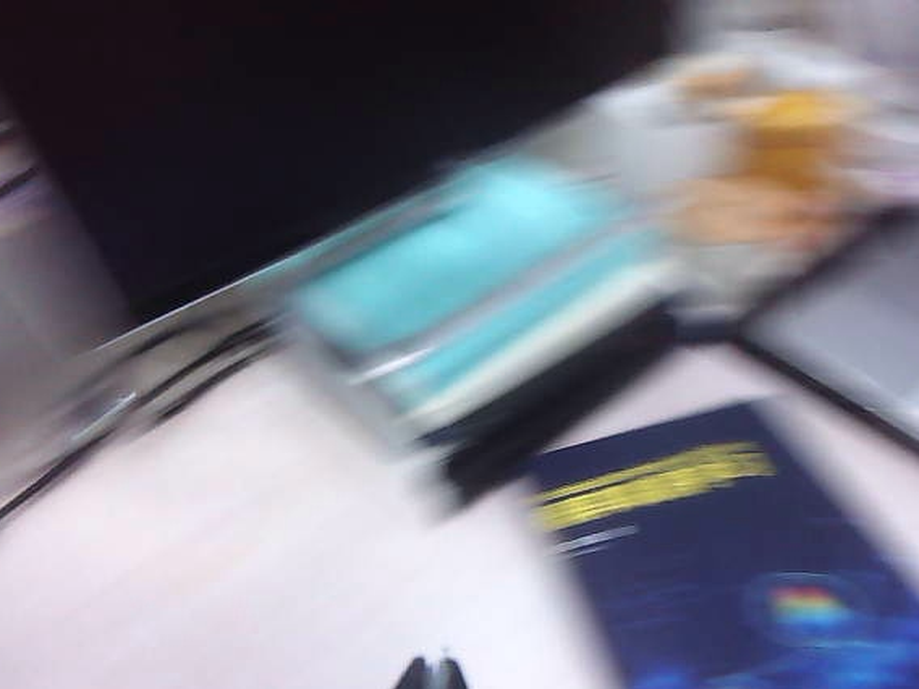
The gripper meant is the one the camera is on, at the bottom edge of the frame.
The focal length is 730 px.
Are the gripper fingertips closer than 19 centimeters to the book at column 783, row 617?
Nope.
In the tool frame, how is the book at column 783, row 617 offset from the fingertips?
Right 17.0 centimeters; down 24.7 centimeters; forward 25.1 centimeters.
